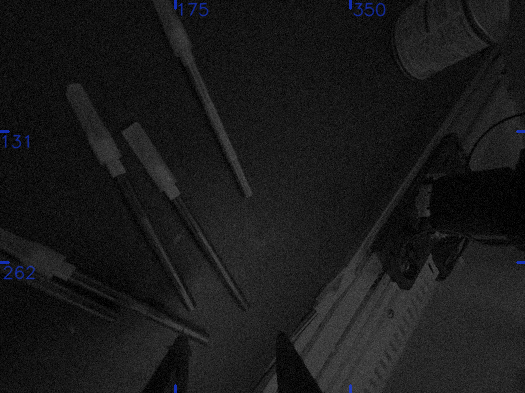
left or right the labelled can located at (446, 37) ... right
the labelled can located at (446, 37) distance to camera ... 204 millimeters
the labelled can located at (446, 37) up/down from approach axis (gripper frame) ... 129 millimeters up
